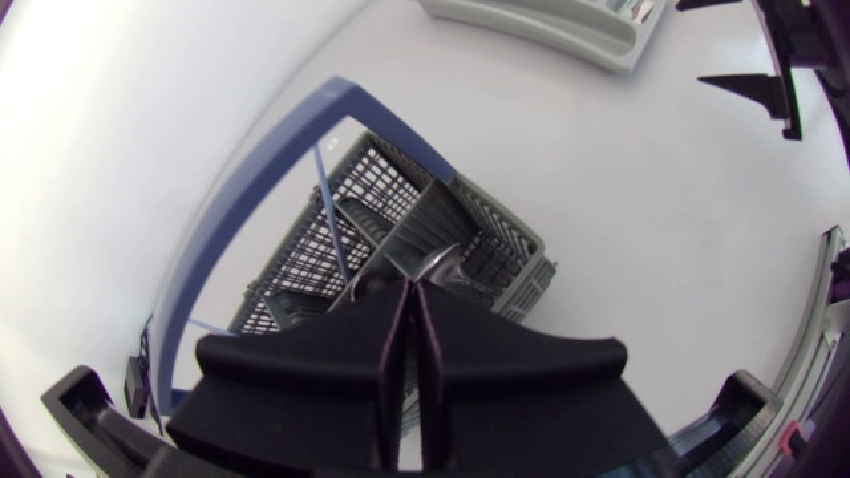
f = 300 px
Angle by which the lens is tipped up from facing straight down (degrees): 28
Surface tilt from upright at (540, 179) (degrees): 90
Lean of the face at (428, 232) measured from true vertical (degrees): 1
